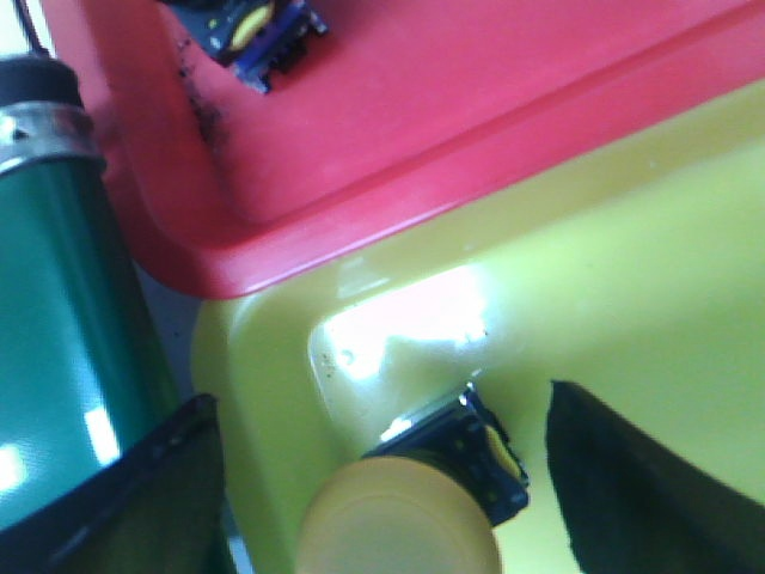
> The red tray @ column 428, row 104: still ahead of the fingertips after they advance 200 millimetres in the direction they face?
no
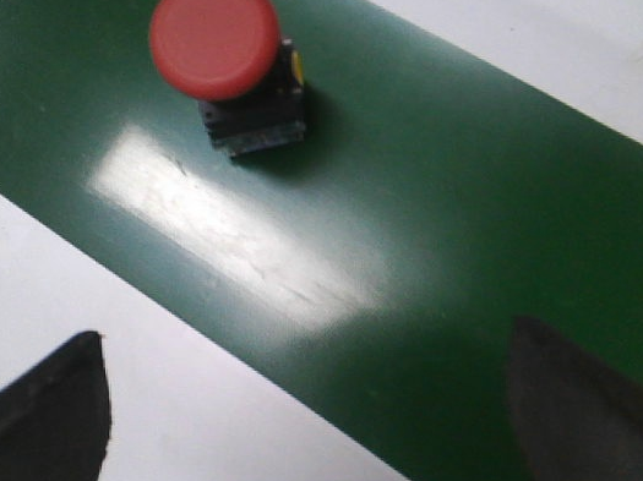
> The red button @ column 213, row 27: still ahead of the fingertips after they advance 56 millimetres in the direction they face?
yes
